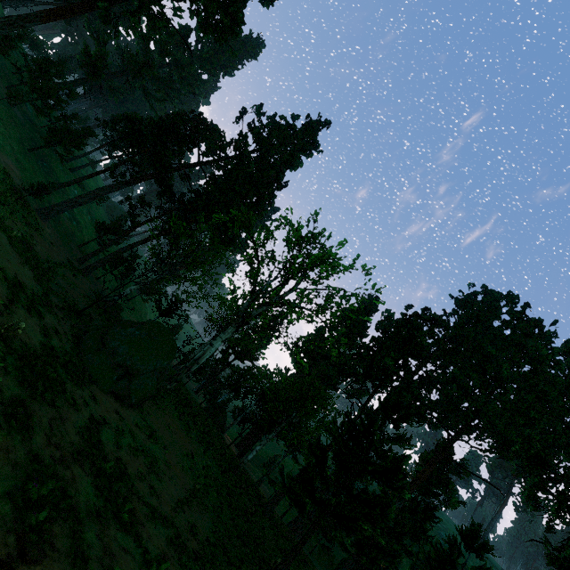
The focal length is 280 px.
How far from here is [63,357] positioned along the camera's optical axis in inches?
556

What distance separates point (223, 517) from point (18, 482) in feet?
46.6

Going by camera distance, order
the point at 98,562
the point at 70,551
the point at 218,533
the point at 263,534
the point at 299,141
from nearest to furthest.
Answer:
the point at 70,551, the point at 98,562, the point at 218,533, the point at 263,534, the point at 299,141

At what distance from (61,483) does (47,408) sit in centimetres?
286

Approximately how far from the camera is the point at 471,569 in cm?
1956

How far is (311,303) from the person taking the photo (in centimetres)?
2683

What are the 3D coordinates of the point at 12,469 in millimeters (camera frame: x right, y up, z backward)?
(-6843, -4648, -7168)

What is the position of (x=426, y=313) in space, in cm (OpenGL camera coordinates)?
(1446, -297, -2920)

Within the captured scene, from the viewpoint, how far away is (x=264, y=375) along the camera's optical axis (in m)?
45.5

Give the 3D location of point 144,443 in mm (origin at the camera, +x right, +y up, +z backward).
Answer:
(-7990, -9056, -16234)

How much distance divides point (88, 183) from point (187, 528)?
72.8 meters

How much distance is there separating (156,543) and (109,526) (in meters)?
2.92

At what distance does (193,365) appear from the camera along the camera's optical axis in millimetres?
25109

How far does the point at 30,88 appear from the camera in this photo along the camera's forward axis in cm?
4016

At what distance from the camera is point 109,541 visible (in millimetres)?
8773

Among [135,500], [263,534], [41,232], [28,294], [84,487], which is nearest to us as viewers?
[84,487]

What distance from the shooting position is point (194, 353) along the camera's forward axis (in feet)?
159

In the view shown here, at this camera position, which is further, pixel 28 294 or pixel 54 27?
pixel 54 27

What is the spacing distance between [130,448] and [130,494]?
297 cm

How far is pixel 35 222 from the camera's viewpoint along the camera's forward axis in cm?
2883

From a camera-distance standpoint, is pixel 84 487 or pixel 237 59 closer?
pixel 84 487

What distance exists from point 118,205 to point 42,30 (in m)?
51.1
